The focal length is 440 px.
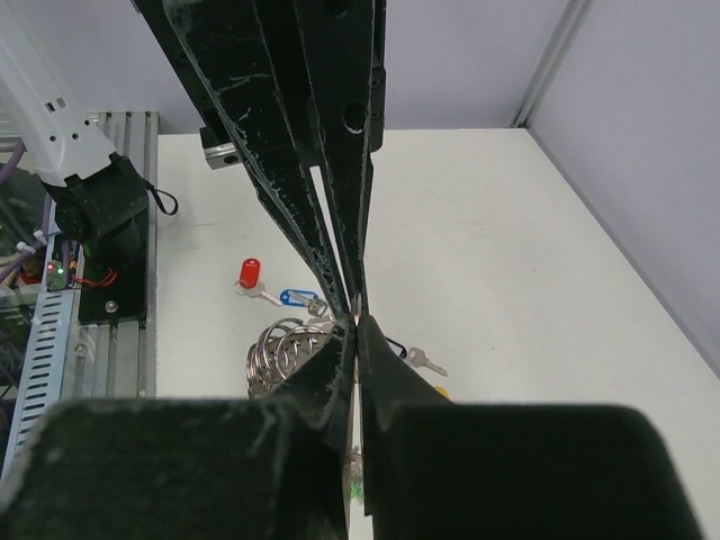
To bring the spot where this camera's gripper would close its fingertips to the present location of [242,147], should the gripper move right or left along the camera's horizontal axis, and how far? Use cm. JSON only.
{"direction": "left", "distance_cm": 3.4}

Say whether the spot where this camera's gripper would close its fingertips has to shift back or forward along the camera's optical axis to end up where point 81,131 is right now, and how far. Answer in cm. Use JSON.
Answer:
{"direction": "forward", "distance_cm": 25.8}

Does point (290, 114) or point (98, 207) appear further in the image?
point (98, 207)

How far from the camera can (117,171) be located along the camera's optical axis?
44.3 cm

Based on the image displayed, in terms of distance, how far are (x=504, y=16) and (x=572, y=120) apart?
0.23 metres

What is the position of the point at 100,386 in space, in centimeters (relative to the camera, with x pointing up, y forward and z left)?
(-11.8, 45.0, 27.1)

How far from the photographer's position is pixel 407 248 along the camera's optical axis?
2.100ft

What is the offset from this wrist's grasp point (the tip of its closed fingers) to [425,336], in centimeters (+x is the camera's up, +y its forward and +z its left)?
(-6.3, 40.2, -8.2)

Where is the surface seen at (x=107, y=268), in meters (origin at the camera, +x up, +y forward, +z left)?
(0.006, 0.521, 0.305)

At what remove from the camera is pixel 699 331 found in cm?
62.8

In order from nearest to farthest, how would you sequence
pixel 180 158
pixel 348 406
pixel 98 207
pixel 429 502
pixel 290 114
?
1. pixel 429 502
2. pixel 348 406
3. pixel 290 114
4. pixel 98 207
5. pixel 180 158

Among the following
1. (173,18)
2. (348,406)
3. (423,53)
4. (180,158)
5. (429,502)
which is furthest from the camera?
(423,53)

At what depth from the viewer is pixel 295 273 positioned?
57.7cm

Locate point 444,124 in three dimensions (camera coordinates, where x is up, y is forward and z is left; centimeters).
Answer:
(31.1, 91.4, -17.4)

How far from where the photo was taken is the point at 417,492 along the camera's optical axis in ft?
0.10

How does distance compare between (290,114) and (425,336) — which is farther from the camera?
(425,336)

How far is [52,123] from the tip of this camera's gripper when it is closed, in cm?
39.4

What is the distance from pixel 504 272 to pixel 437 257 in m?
0.10

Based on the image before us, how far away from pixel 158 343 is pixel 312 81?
442 millimetres

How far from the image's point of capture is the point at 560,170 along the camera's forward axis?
32.94 inches

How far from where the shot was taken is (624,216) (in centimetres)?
73.0

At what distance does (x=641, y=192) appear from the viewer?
2.283 ft

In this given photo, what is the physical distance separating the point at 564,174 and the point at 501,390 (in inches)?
19.67

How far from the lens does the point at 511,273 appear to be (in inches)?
25.29

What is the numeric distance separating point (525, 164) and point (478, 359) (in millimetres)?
449

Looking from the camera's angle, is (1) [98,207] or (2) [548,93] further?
(2) [548,93]

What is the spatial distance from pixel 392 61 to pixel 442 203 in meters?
0.28
